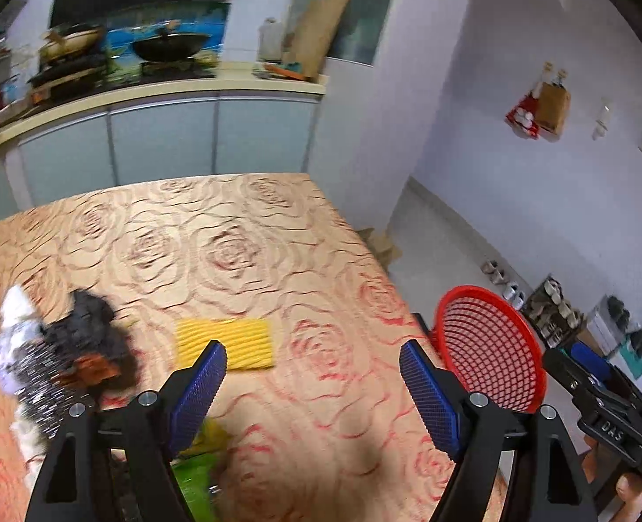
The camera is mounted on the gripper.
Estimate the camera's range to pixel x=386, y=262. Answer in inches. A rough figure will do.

43 inches

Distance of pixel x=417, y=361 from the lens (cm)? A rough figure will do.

10 centimeters

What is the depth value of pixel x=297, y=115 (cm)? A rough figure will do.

91 centimeters

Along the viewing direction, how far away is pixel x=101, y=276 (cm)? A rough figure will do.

21 centimeters

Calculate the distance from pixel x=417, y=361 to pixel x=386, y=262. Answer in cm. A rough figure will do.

102 centimeters

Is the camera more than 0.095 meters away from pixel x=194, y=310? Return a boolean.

true

